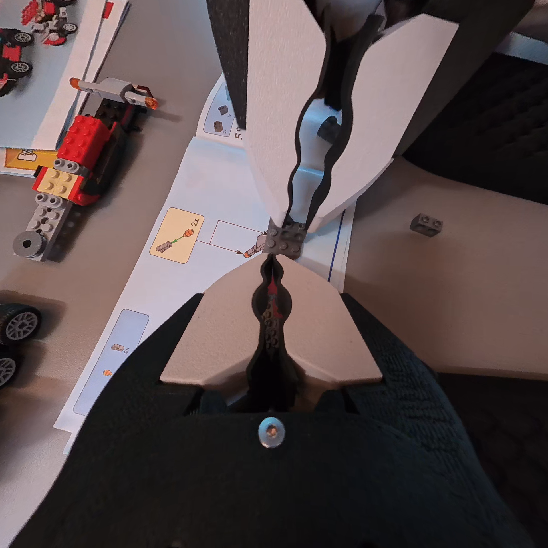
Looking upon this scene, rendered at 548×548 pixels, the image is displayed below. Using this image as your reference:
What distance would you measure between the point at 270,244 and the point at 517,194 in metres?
0.191

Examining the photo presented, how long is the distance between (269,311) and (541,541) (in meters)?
0.156

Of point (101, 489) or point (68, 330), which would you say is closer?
point (101, 489)

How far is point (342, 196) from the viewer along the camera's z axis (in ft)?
0.374

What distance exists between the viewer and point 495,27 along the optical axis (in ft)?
0.234

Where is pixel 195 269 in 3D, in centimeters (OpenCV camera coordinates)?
(-5.0, -0.3, 14.7)

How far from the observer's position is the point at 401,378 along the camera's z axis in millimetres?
64

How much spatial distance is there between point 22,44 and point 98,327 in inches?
9.81

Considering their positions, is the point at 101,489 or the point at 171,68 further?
the point at 171,68

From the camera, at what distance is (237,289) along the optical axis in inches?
3.83

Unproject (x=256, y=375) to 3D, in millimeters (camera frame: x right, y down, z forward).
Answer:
(-6, 32, 72)

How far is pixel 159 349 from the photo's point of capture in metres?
0.072

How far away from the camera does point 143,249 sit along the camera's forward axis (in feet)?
0.486

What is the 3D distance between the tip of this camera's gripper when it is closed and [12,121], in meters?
0.213

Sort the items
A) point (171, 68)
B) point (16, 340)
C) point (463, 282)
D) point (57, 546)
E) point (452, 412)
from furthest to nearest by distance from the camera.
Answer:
point (171, 68) → point (463, 282) → point (16, 340) → point (452, 412) → point (57, 546)

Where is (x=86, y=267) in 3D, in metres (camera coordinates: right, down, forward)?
(-0.117, -0.004, 0.143)

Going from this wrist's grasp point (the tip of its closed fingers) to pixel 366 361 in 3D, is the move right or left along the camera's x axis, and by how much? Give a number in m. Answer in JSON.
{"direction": "right", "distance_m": 0.028}

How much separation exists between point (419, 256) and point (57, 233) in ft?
0.764

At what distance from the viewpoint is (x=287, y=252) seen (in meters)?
0.150

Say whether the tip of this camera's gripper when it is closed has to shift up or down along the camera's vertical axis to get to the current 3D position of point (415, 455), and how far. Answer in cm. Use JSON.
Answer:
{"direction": "down", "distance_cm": 4.6}

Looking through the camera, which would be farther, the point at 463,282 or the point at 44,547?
the point at 463,282

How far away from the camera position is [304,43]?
0.250ft

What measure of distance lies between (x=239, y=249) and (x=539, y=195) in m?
0.223

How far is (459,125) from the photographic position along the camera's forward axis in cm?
16.8

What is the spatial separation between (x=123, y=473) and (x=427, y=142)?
229mm

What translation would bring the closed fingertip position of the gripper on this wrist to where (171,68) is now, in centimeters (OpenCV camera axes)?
(-8.6, -16.4, 5.1)

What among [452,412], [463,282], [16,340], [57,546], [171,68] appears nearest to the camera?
[57,546]
